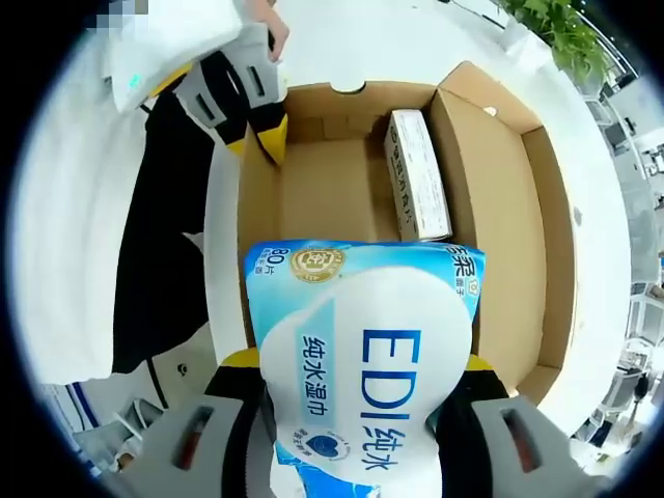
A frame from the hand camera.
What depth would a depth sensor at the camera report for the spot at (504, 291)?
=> 13.7 cm
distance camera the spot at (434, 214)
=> 15.1 cm
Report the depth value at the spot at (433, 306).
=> 6.2 cm
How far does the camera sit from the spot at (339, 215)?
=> 21.5 cm
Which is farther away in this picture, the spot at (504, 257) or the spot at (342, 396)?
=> The spot at (504, 257)
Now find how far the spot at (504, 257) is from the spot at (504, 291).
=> 2.6 cm
